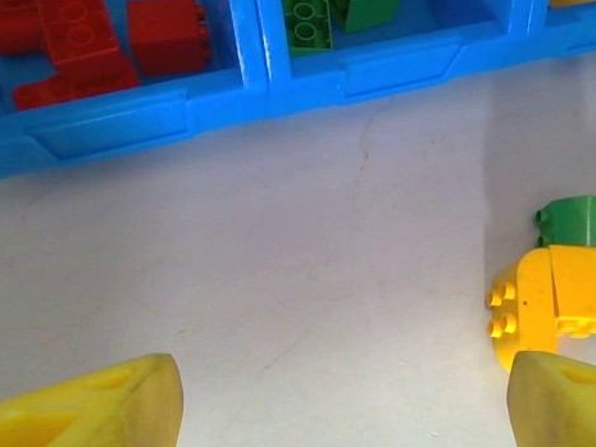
range the spot at column 128, row 181 to the table near column 248, row 268: 8.3 cm
closest to lens, the spot at column 403, row 21 or the table near column 248, row 268: the table near column 248, row 268
the tray near column 349, row 78 z distance from camera: 26.7 cm
the spot at column 326, row 351 distance to camera: 26.0 cm
est. distance the tray near column 349, row 78 to the spot at column 317, row 36: 6.0 cm
d(the spot at column 403, row 21, the spot at column 372, row 356): 22.4 cm
